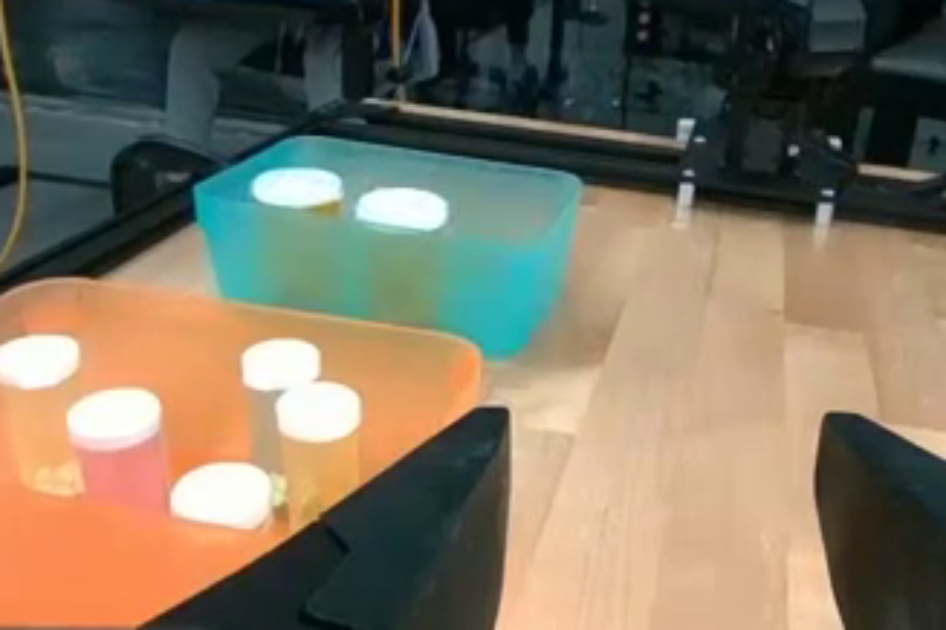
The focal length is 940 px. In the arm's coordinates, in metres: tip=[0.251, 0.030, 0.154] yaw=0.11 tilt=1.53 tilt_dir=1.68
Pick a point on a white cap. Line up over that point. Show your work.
White cap: pixel (39, 359)
Spot straight below the gripper: below the image
Error right in the image: about -0.188 m
Error up in the image: about 0.193 m
Image right, in the arm's axes = (cos(yaw), sin(yaw)) = (cos(0.11), sin(0.11)) = (0.994, 0.110)
Image up, in the arm's axes = (-sin(yaw), cos(yaw)) = (-0.110, 0.994)
Move = error right * image right + error up * image up = -0.188 * (0.994, 0.110) + 0.193 * (-0.110, 0.994) = (-0.208, 0.171) m
New position = tip + move = (0.251, 0.030) + (-0.208, 0.171) = (0.043, 0.201) m
Distance to move = sqrt((-0.208)^2 + 0.171^2) = 0.269 m
Lined up already (within 0.02 m)? 0.269 >= 0.02, so no
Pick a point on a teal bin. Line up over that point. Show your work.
Teal bin: pixel (464, 281)
Spot straight below the gripper: below the image
Error right in the image: about -0.058 m
Error up in the image: about 0.335 m
Image right, in the arm's axes = (cos(yaw), sin(yaw)) = (cos(0.11), sin(0.11)) = (0.994, 0.110)
Image up, in the arm's axes = (-sin(yaw), cos(yaw)) = (-0.110, 0.994)
Move = error right * image right + error up * image up = -0.058 * (0.994, 0.110) + 0.335 * (-0.110, 0.994) = (-0.095, 0.327) m
New position = tip + move = (0.251, 0.030) + (-0.095, 0.327) = (0.156, 0.357) m
Distance to move = sqrt((-0.095)^2 + 0.327^2) = 0.341 m
Lined up already (within 0.02 m)? 0.341 >= 0.02, so no
